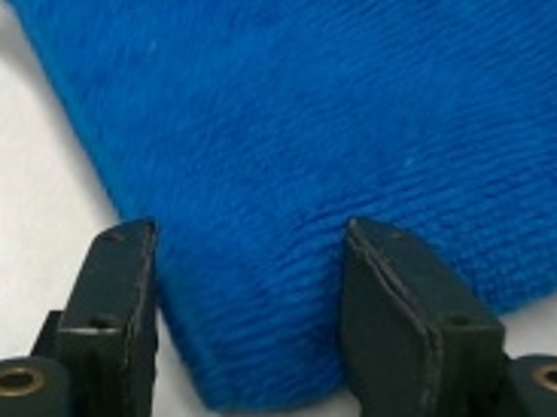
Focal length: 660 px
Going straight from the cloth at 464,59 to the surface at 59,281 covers 85 millimetres.
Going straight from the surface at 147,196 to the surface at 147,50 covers 40 millimetres.
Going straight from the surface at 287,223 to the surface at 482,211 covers 28 millimetres.
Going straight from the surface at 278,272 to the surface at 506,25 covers 65 millimetres.
